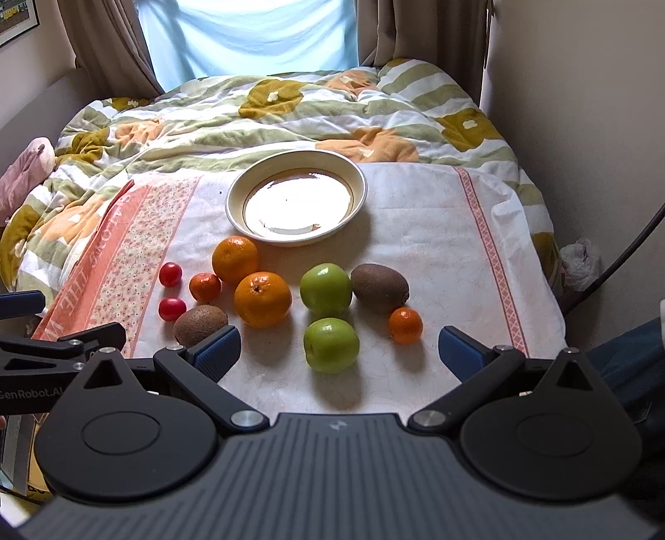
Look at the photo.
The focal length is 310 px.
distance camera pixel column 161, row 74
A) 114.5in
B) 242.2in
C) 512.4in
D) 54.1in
D) 54.1in
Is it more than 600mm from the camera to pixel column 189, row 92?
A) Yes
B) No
A) Yes
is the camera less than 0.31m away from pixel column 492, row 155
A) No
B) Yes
A) No
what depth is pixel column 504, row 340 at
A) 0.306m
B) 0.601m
A) 0.306m
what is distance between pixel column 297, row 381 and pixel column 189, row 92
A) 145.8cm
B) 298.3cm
A) 145.8cm
